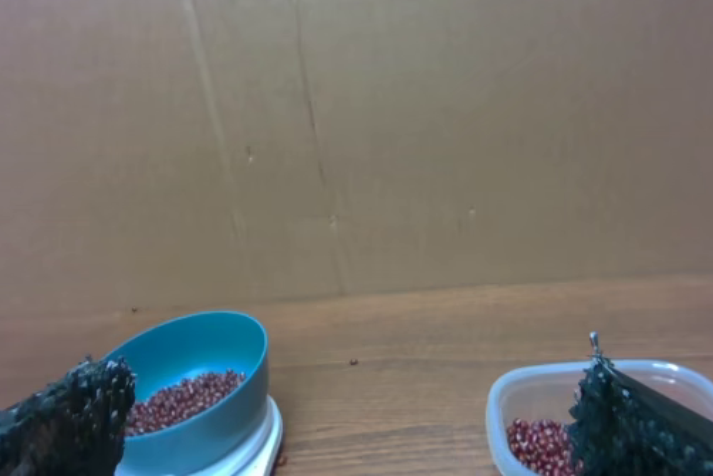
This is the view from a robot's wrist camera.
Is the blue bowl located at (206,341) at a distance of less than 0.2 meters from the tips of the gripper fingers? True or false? false
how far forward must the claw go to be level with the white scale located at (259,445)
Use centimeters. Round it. The white scale located at (259,445) is 20 centimeters ahead.
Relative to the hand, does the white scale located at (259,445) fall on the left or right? Left, that's it.
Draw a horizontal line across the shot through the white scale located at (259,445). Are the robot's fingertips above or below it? In the shot, the robot's fingertips are above the white scale located at (259,445).
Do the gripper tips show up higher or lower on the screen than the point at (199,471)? The gripper tips are higher in the shot.
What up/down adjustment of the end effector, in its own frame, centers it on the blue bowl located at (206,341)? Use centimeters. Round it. For the arm to point straight at the blue bowl located at (206,341), its up/down shift in gripper coordinates is 24 centimeters down.
